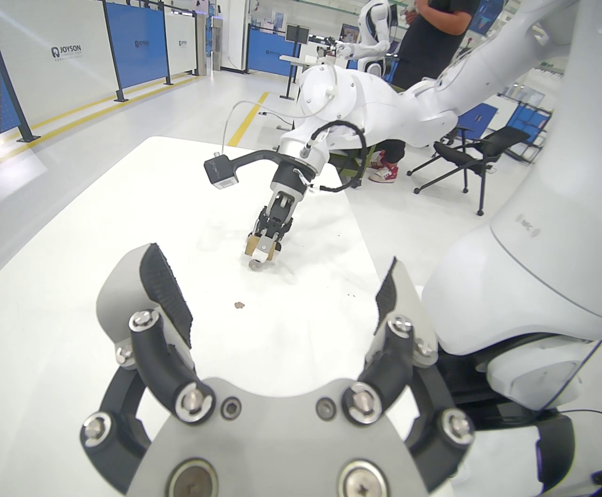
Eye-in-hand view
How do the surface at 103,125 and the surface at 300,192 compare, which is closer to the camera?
the surface at 300,192
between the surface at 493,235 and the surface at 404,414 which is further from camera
the surface at 493,235
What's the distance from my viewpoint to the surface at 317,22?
~430.4 cm
